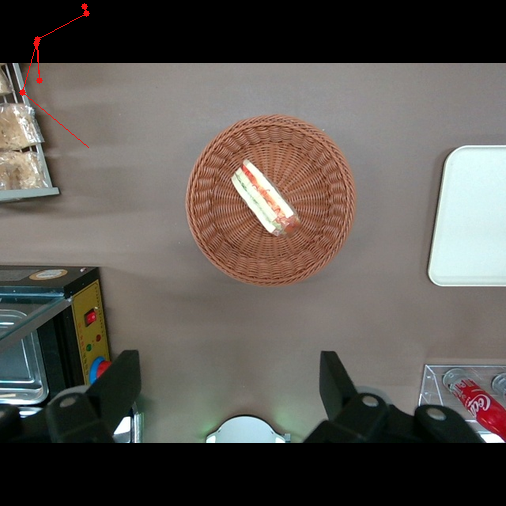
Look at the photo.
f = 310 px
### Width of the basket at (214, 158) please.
Best guess: 28.9 centimetres.

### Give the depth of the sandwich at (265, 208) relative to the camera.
About 48.2 centimetres from the camera.

